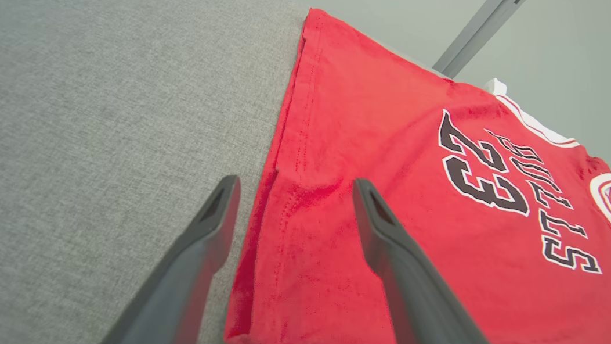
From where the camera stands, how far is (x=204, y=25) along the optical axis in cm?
21.7

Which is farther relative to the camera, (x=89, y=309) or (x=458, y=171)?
(x=458, y=171)

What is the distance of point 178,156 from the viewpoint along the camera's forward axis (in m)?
0.141

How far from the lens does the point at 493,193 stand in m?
0.230

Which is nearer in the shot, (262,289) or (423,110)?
(262,289)

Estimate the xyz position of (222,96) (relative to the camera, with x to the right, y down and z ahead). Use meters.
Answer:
(-0.053, -0.049, 0.177)

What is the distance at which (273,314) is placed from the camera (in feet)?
0.362

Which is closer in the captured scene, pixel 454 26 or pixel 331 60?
pixel 331 60

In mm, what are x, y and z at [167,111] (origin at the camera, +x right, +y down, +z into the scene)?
(-78, -34, 154)

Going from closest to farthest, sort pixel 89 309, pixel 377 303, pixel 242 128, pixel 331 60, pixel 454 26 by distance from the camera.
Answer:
1. pixel 89 309
2. pixel 377 303
3. pixel 242 128
4. pixel 331 60
5. pixel 454 26

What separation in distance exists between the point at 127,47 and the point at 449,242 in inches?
9.25

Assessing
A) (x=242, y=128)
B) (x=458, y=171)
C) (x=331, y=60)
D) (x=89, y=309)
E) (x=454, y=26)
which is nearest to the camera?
(x=89, y=309)

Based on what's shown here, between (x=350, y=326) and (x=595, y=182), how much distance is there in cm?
38.1

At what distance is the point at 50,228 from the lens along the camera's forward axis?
0.341 ft

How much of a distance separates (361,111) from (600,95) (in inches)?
32.44

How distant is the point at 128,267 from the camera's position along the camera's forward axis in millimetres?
109

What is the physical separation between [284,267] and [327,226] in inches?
1.29

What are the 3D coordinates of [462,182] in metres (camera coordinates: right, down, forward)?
(0.119, 0.008, 0.220)

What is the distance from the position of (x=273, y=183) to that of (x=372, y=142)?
97mm

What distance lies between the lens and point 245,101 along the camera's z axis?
18.2cm

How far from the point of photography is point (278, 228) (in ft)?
0.419

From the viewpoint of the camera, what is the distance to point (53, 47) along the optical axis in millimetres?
149

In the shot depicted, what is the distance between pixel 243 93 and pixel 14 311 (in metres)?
0.154
